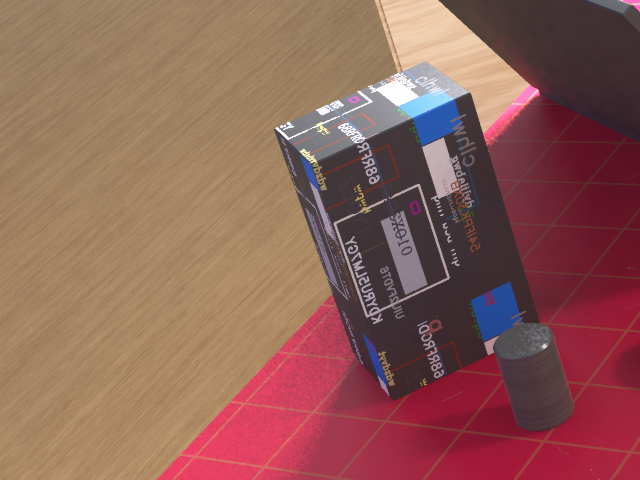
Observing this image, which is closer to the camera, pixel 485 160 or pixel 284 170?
pixel 485 160

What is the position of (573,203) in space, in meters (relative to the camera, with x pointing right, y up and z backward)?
(0.170, 0.024, -1.301)

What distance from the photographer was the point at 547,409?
1077 millimetres

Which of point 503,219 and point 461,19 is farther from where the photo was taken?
point 461,19

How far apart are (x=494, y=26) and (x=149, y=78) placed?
9.221ft

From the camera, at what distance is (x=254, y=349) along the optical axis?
9.787ft

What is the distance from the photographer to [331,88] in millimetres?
3762

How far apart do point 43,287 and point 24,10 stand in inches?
59.98

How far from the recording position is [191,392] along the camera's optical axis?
292.9cm

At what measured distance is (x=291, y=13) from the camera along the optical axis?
4.178 meters

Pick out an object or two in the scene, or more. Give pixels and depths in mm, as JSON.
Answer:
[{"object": "cylinder", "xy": [534, 376], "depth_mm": 1067}]

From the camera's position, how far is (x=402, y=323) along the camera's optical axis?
1.141m

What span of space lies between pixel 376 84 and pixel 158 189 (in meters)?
2.473

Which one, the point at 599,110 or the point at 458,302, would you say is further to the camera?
the point at 599,110

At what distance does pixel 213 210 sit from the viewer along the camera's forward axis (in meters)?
3.452

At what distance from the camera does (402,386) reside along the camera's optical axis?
45.52 inches

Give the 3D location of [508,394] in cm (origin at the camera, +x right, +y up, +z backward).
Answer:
(10.6, -8.7, -108.6)

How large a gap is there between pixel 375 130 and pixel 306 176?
4.9 cm
